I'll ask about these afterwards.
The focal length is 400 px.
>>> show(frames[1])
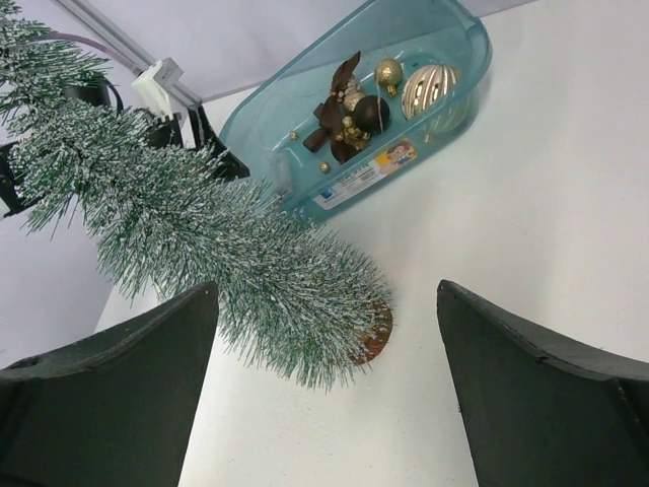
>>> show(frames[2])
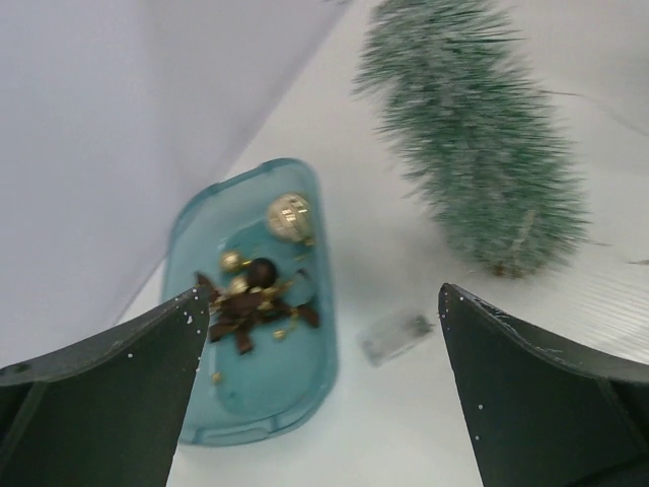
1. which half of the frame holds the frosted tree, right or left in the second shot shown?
right
